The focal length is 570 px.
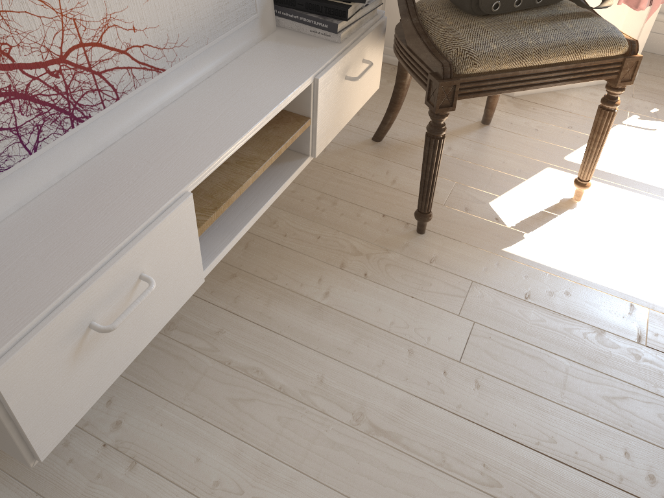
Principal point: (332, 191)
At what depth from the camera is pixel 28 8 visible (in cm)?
73

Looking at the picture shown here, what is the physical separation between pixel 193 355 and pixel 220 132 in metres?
0.47

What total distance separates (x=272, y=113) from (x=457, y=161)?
0.82m

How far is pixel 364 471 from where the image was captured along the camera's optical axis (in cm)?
97

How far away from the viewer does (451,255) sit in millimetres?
1370

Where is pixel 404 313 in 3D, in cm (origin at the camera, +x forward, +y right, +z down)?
(123, 16, 26)

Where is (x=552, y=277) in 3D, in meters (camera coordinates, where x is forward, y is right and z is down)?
(1.33, 0.51, 0.20)

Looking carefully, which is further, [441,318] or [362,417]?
[441,318]

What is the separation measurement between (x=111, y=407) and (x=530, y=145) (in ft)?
4.40

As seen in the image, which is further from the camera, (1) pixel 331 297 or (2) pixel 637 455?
(1) pixel 331 297

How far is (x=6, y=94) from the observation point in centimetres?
73

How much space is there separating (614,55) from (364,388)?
91 centimetres

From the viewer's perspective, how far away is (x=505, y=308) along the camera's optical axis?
1253 millimetres

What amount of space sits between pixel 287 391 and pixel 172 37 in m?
0.67

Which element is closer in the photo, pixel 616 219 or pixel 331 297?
pixel 331 297

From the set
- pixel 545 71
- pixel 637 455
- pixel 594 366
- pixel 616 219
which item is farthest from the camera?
pixel 616 219

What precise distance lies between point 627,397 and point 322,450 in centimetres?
60

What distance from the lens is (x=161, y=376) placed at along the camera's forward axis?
109cm

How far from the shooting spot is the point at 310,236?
1.40 meters

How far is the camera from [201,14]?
1.03 meters

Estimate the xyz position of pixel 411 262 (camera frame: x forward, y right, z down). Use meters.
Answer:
(1.34, 0.19, 0.17)

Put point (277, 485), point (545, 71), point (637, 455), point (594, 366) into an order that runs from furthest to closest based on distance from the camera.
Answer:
point (545, 71) → point (594, 366) → point (637, 455) → point (277, 485)

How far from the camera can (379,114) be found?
1.85 metres
